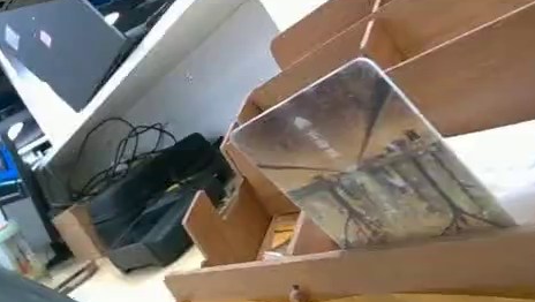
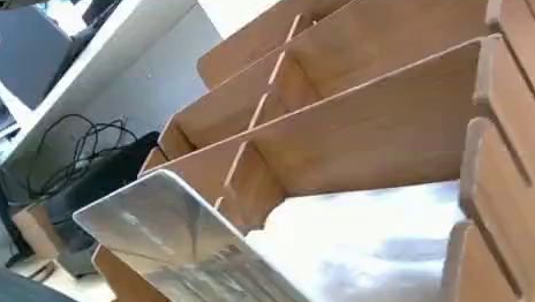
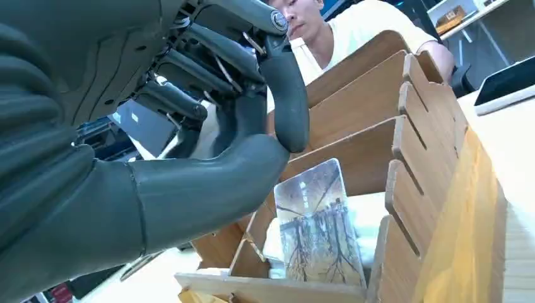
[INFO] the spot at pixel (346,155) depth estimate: 6.4 in
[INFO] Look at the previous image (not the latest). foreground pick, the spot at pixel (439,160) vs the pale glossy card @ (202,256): the pale glossy card @ (202,256)
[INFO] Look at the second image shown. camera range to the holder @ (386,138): 6.6 in
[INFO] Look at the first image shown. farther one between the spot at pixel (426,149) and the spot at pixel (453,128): the spot at pixel (453,128)
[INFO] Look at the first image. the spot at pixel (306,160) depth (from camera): 5.0 in
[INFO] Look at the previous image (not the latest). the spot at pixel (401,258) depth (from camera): 5.3 in
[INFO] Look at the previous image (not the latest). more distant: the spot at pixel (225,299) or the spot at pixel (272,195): the spot at pixel (272,195)
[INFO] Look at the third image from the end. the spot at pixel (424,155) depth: 4.3 in
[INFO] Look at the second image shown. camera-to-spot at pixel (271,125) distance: 7.3 in
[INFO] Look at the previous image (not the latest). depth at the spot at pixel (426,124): 6.2 in
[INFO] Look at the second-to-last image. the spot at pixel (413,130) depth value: 6.3 in
